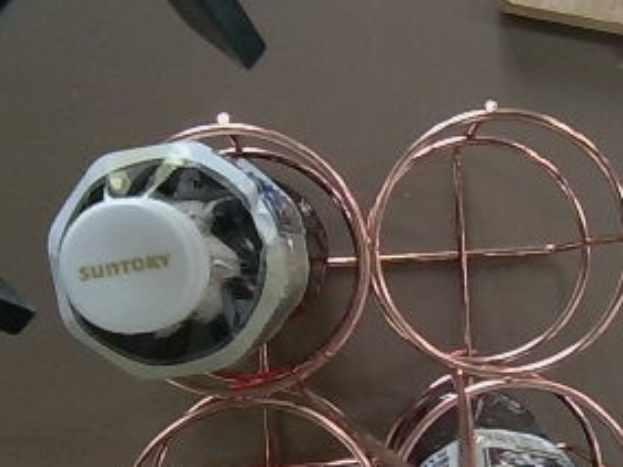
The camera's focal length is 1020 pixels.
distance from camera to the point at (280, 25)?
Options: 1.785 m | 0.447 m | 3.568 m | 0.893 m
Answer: 0.447 m
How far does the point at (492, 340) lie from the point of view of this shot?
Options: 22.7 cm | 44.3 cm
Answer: 44.3 cm
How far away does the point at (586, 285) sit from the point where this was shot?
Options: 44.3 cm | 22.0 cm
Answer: 44.3 cm
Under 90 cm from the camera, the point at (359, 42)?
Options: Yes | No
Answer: Yes
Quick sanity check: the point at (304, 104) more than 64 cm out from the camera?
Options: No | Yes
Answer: No
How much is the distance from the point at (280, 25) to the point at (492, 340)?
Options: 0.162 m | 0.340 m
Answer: 0.162 m
